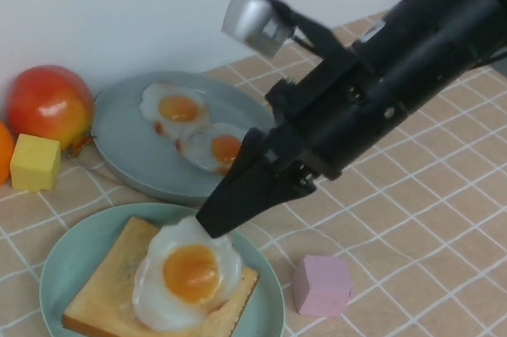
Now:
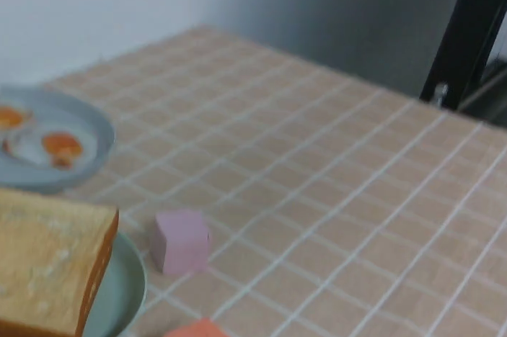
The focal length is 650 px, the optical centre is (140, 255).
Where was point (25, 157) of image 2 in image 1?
[194, 160]
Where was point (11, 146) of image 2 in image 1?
[184, 146]
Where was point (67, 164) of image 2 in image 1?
hidden
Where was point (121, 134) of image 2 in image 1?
hidden
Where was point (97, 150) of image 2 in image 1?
hidden
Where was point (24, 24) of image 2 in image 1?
[217, 13]
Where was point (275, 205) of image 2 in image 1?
[423, 255]
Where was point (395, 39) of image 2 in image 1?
out of view
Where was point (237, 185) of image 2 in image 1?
[390, 224]
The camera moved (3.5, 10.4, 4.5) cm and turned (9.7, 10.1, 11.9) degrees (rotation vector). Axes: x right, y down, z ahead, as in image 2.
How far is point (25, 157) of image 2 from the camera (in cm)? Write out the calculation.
Match in image 1: (194, 160)
Lens distortion: small
Without the rotation = (194, 160) rotated by (-9.7, -10.1, -11.9) degrees = (70, 273)
Parallax in y = 273 − 157 = 116 px
Pixels from centre = 273 − 255 = 18 px
Depth = (focal length × move down − pixels from centre × move ahead) / parallax = (650 × 10.4 − 18 × 4.5) / 116 = (6760 − 81) / 116 = 6679 / 116 = 57.6 cm
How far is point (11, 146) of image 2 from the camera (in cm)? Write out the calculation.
Match in image 1: (184, 146)
Lens distortion: small
Without the rotation = (184, 146) rotated by (-9.7, -10.1, -11.9) degrees = (58, 261)
Parallax in y = 261 − 146 = 115 px
Pixels from centre = 261 − 255 = 6 px
Depth = (focal length × move down − pixels from centre × move ahead) / parallax = (650 × 10.4 − 6 × 4.5) / 115 = (6760 − 27) / 115 = 6733 / 115 = 58.5 cm
